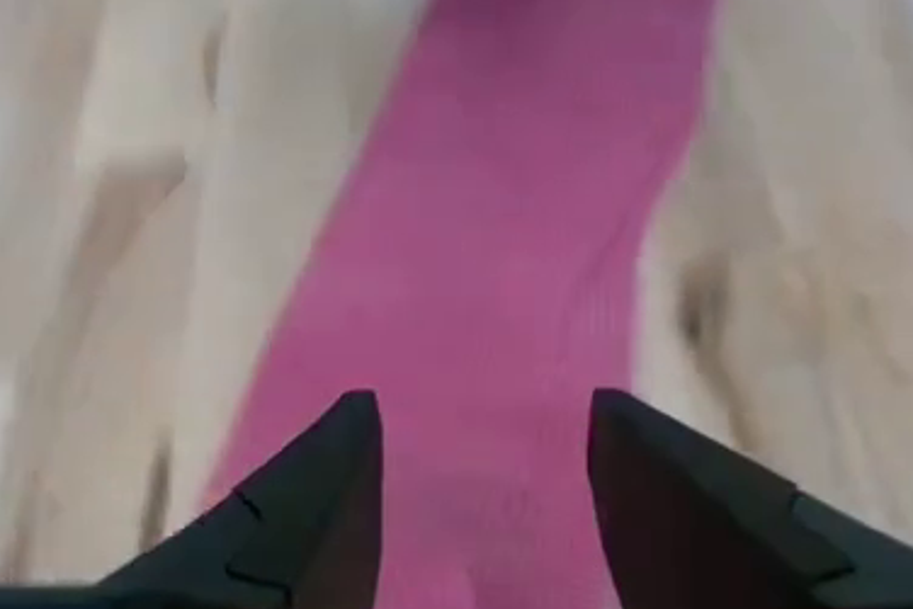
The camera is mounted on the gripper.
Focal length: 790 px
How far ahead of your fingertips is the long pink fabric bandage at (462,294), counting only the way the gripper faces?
4.3 in
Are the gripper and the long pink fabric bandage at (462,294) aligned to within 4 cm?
Yes
